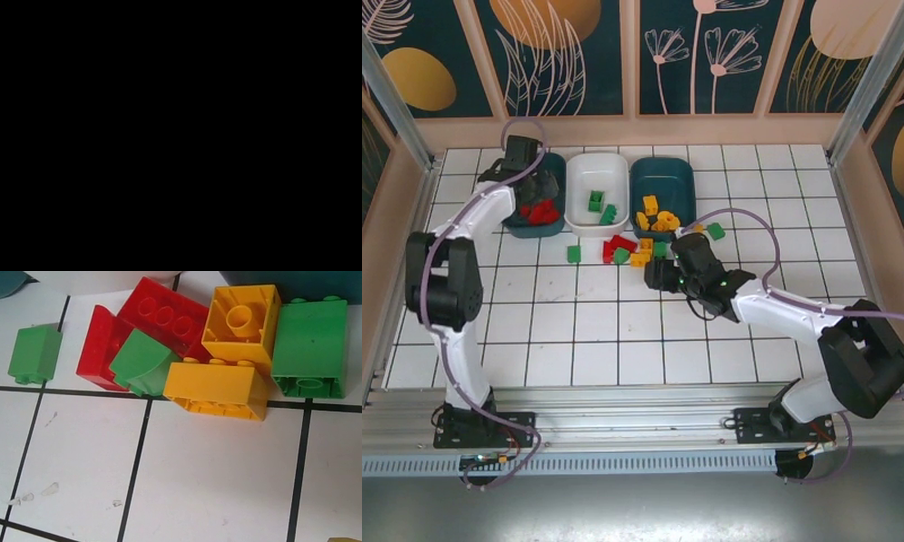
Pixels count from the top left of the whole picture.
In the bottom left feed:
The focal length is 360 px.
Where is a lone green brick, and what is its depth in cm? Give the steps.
Position in the image: (37, 353)
Edges: (28, 384), (41, 324)
Apparent span = √((41 − 28)² + (384 − 324)²) = 61 px
Real span ≈ 4.6 cm
Distance from the camera = focal length × real span / apparent span = 360 × 4.6 / 61 = 27.1 cm
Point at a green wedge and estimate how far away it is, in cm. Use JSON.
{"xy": [141, 361], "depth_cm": 20.2}
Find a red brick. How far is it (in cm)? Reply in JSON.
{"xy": [159, 315], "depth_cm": 21.8}
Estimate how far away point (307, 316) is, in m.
0.169
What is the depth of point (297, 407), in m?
0.192
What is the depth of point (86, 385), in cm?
25.6
